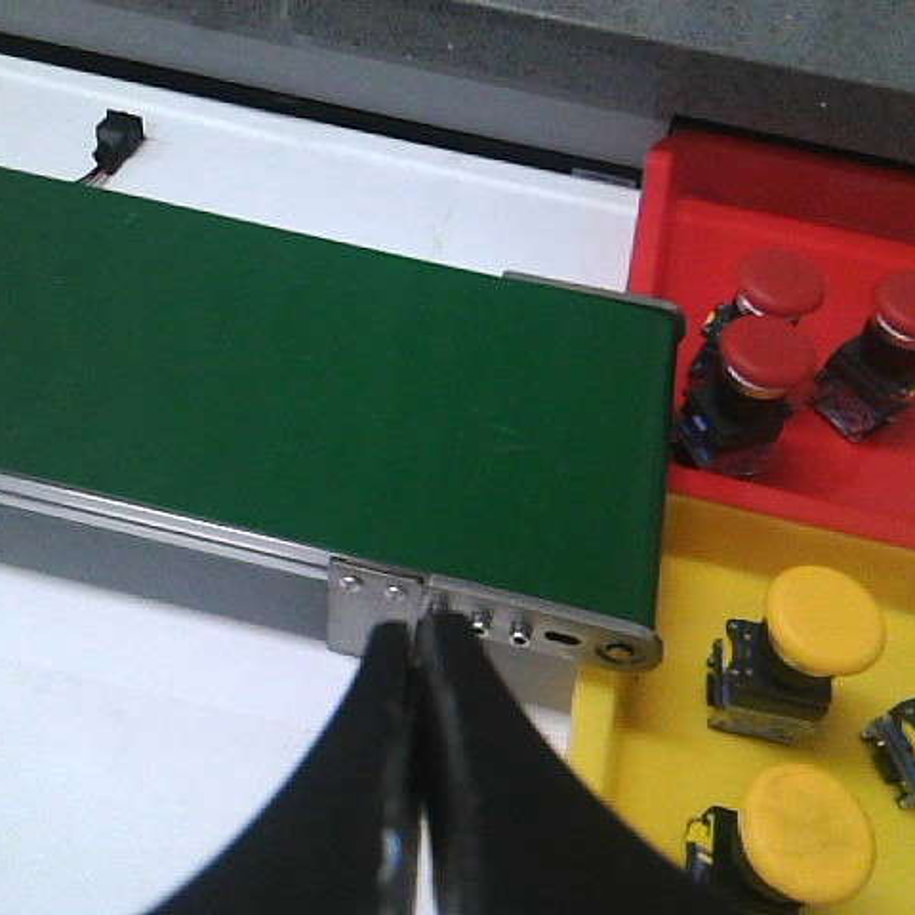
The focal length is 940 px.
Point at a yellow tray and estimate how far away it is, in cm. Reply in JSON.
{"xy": [643, 748], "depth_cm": 35.0}
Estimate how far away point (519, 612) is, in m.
0.308
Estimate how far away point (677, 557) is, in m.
0.401
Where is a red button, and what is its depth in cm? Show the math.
Location: (780, 281)
Edge pixels: (738, 284), (824, 284)
Apparent size = 824 - 738 = 86 px
True size ≈ 3.6 cm
Distance = focal length · true size / apparent size = 940 · 3.6 / 86 = 39.3 cm
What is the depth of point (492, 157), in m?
0.569
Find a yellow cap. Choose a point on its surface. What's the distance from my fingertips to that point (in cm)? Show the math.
Where the fingertips would meet: at (435, 692), depth ≈ 11.7 cm
Yellow cap: at (805, 830), depth ≈ 26.2 cm
Ahead = object depth - fingertip depth = 26.2 - 11.7 = 14.5 cm
Right of the fingertips ≈ 10.6 cm
Down from the fingertips ≈ 7.7 cm
Straight-line distance = √(ahead² + right² + down²) = √(14.5² + 10.6² + 7.7²) = 19.5 cm
